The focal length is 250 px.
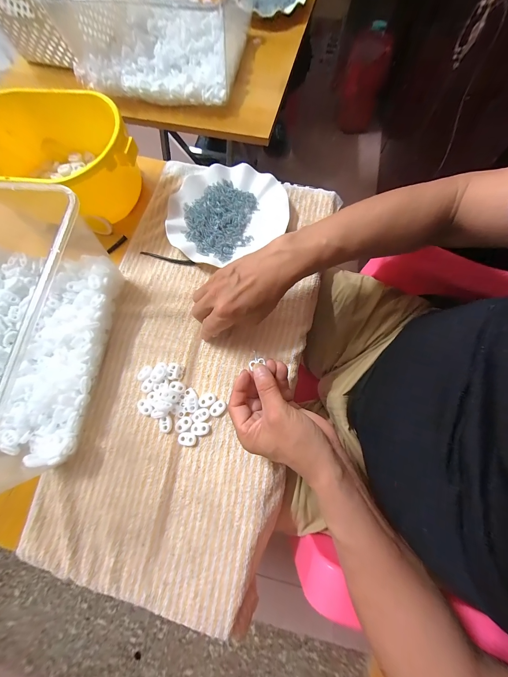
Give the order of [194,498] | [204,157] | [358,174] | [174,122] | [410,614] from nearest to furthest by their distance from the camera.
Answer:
[410,614]
[194,498]
[174,122]
[204,157]
[358,174]

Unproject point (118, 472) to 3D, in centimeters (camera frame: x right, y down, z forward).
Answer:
(-16.7, 16.6, 30.6)

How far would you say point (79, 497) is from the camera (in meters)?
0.298

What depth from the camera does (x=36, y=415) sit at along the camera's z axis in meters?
0.297

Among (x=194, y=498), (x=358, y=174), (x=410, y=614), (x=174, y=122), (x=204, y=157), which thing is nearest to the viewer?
(x=410, y=614)

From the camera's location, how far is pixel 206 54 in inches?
19.01

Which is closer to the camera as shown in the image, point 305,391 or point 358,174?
point 305,391

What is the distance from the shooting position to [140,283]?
1.232ft

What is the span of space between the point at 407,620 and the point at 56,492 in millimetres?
380

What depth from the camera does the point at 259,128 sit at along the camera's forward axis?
0.469 m

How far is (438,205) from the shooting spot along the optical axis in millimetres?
280

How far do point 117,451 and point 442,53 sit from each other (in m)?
1.416

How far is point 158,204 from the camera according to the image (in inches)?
16.27

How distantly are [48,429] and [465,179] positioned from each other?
567 mm

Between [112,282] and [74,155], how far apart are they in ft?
0.901

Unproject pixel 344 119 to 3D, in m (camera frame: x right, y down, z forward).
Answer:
(0.399, -0.970, 1.095)

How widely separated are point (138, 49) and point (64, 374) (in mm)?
644

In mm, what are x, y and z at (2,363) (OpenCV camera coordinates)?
(-321, 33, 315)

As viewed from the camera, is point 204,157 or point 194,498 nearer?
point 194,498

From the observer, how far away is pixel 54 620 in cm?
69.7

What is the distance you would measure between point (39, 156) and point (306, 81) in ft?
3.428

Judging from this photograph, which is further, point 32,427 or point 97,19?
point 97,19

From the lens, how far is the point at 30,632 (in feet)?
2.278
